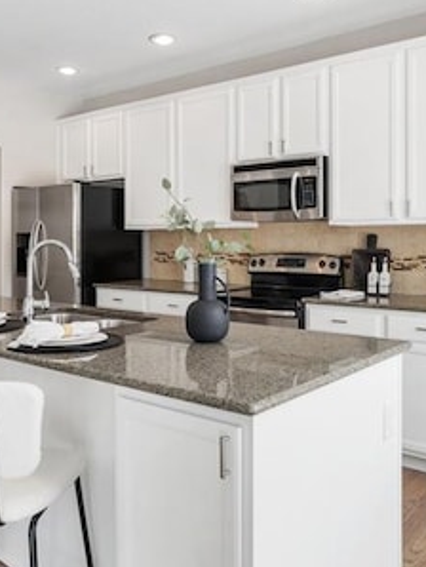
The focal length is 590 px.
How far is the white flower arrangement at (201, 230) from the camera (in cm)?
193.9
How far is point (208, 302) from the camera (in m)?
1.979
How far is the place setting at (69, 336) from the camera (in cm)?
193.9
